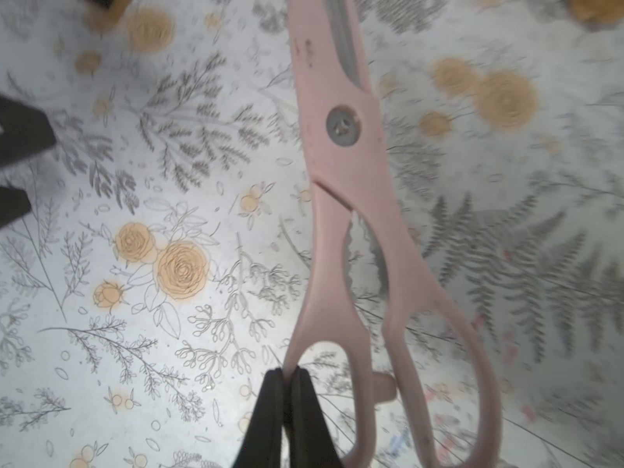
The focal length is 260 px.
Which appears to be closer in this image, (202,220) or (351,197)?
(351,197)

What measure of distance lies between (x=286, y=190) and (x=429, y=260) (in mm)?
110

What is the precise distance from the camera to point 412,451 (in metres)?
0.18

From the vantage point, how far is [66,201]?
0.18 m

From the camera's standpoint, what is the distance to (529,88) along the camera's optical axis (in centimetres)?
21.1

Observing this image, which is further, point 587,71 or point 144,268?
point 587,71

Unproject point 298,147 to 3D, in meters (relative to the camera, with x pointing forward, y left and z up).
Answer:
(0.196, 0.011, 0.060)

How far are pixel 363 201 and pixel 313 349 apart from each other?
125 mm

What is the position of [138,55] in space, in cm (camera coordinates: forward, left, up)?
(19.5, 13.9, 13.2)

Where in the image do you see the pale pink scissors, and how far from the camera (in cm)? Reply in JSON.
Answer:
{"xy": [344, 162], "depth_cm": 8.6}

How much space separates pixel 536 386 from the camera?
0.614 ft

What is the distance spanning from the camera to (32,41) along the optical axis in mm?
191

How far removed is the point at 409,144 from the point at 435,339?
12.9 cm

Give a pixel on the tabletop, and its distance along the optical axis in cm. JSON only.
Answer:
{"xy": [36, 324], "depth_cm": 16.9}

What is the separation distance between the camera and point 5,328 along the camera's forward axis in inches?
6.56

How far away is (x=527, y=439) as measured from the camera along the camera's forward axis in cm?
18.3

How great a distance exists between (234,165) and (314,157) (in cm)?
12.4

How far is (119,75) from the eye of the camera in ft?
0.63
